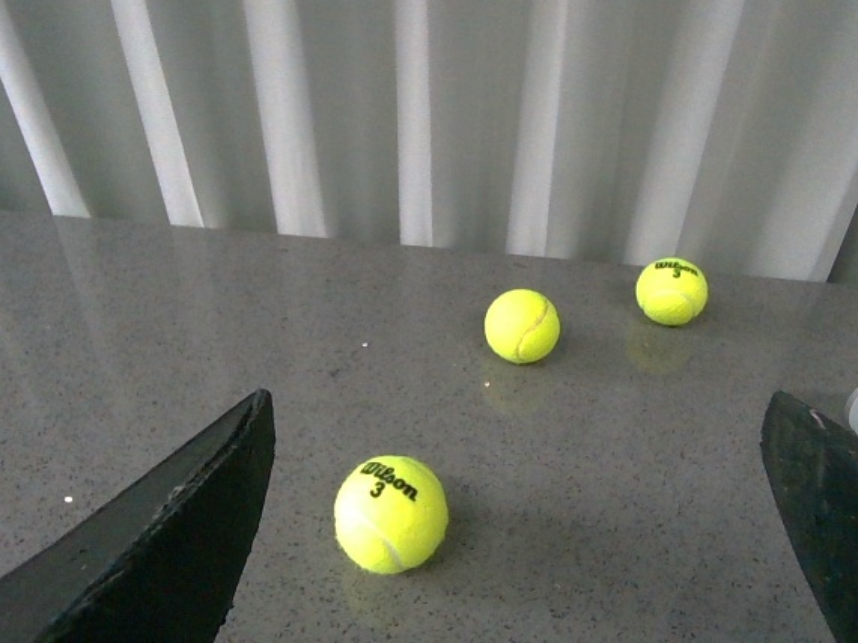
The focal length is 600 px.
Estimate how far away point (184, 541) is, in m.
0.073
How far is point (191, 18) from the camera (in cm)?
63.7
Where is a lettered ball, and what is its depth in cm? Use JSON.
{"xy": [673, 288], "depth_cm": 58.6}
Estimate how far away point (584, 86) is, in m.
0.613
